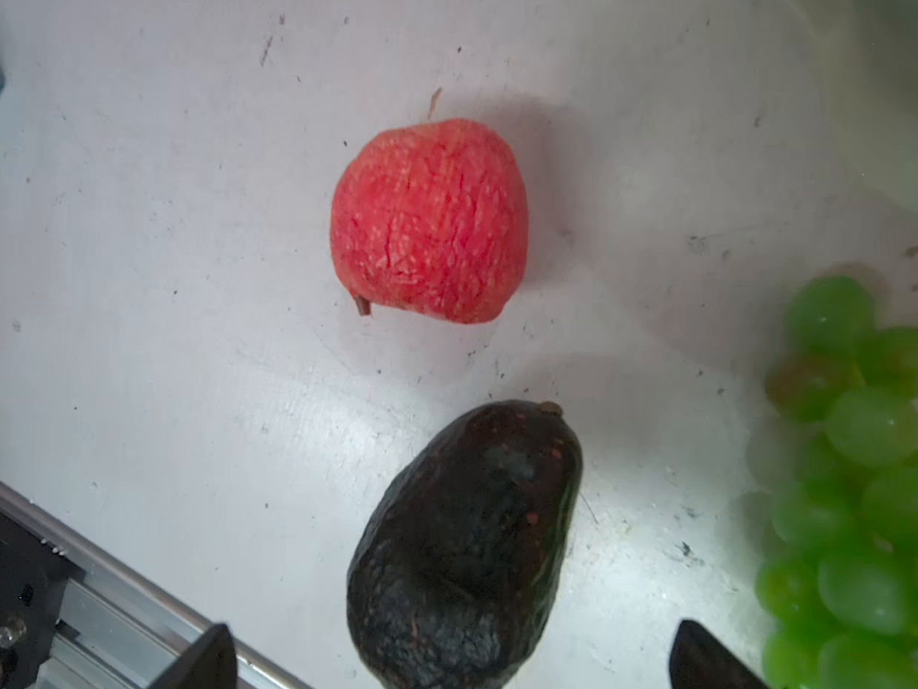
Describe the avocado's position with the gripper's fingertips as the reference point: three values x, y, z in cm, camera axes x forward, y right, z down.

3.2, 0.2, 0.0

